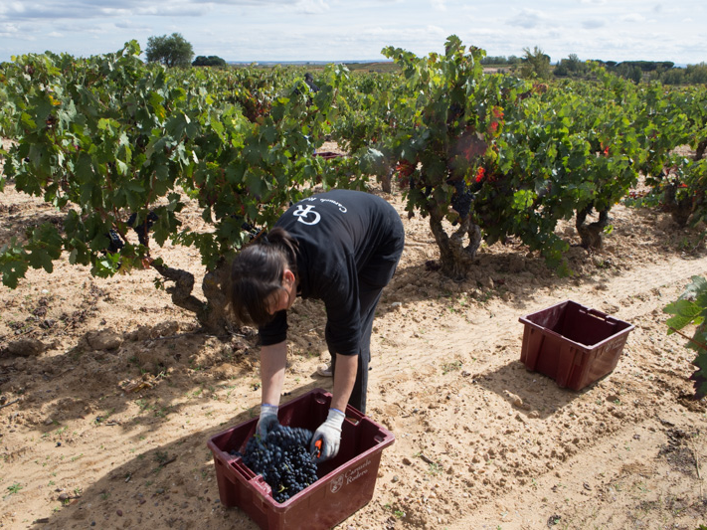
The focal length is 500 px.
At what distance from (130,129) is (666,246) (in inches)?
264

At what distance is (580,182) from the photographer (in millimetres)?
5474

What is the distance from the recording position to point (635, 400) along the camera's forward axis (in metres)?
3.53

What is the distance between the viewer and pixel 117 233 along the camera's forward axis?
3.57 meters

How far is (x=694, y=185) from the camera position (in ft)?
23.2

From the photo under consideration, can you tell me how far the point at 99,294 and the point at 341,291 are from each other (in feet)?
11.4

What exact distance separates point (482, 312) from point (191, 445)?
9.68 ft

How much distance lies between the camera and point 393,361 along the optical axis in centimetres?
396

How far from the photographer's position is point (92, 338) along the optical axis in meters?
3.83

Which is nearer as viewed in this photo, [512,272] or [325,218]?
[325,218]

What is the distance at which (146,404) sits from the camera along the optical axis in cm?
331

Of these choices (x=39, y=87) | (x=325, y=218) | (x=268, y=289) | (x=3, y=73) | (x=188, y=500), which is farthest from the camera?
(x=3, y=73)

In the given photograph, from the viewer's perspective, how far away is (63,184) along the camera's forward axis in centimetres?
370

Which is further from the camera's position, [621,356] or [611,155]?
[611,155]

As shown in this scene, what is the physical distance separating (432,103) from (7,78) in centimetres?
576

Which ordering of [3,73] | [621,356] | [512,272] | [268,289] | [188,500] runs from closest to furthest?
[268,289] < [188,500] < [621,356] < [512,272] < [3,73]

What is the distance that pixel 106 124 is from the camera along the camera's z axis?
119 inches

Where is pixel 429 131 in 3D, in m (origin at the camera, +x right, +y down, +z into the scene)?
(0.71, -1.26, 4.76)

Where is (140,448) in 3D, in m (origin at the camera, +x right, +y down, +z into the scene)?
(-1.24, 1.07, 2.93)

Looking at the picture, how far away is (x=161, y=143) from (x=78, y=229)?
84 centimetres

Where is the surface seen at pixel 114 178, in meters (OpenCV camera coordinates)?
(-1.56, -0.56, 3.26)

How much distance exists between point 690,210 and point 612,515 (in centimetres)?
618

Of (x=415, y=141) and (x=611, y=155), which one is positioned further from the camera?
(x=611, y=155)
